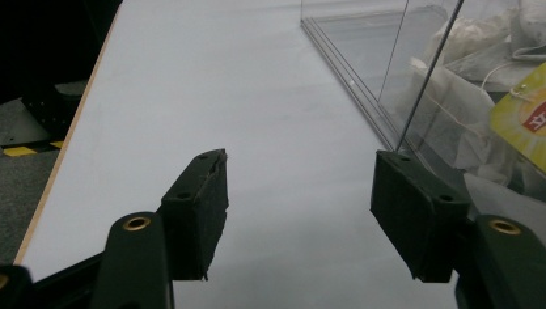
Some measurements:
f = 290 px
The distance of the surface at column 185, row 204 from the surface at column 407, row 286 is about 15.1 cm.
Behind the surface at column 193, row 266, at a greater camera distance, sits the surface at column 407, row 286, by 9.2 cm.
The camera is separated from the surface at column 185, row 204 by 6.5 cm.
